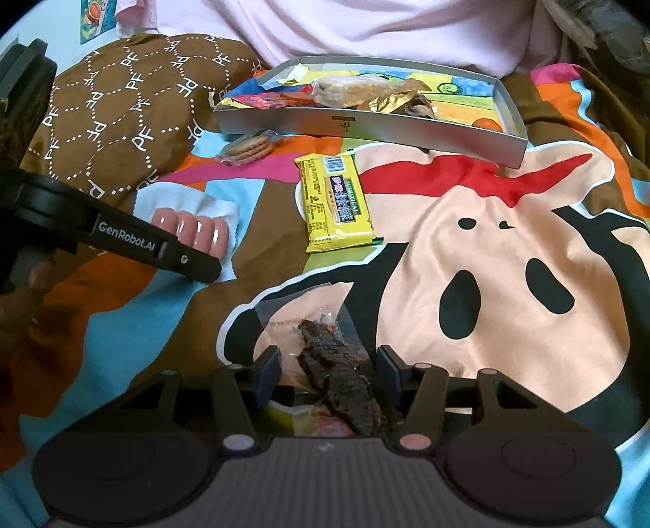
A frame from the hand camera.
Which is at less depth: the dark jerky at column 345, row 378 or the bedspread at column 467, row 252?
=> the dark jerky
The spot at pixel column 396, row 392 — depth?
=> About 9.7 centimeters from the camera.
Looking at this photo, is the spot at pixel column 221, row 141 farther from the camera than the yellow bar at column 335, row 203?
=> yes
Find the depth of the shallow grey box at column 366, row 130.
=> The camera is 26.8 centimeters from the shallow grey box at column 366, row 130.
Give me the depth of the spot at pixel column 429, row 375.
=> Looks like 8.9 centimeters.
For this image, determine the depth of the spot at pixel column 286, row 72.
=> It's roughly 40.9 centimeters from the lens.
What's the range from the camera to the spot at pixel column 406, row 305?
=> Around 18.1 centimeters.
